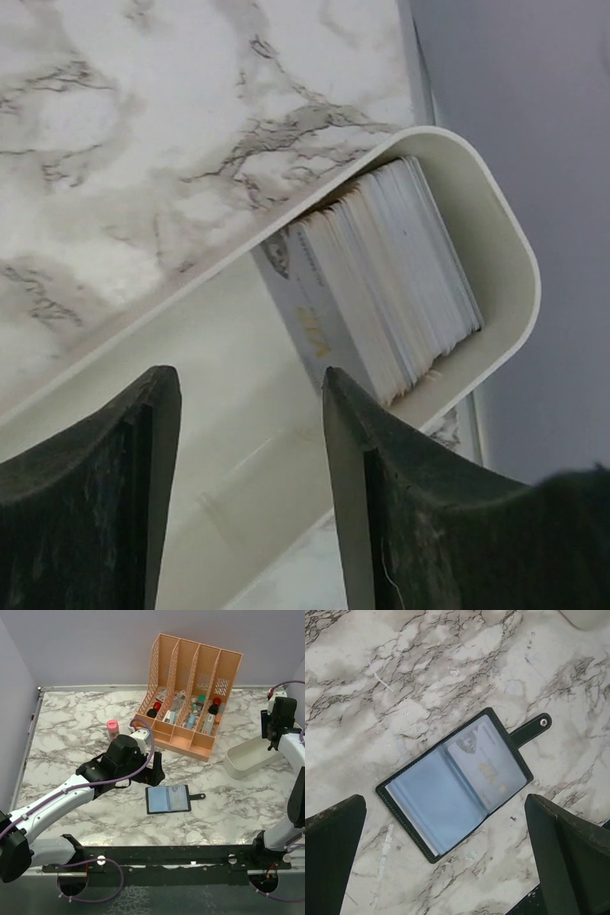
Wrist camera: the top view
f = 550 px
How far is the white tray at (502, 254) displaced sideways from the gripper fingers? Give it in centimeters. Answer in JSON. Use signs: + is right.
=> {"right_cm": 11}
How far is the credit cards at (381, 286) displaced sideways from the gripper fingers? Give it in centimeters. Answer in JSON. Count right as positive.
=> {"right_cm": 5}
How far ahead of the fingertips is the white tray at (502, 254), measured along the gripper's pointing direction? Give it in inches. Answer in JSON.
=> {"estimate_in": 3}
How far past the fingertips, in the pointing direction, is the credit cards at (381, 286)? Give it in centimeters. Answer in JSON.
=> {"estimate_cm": 8}
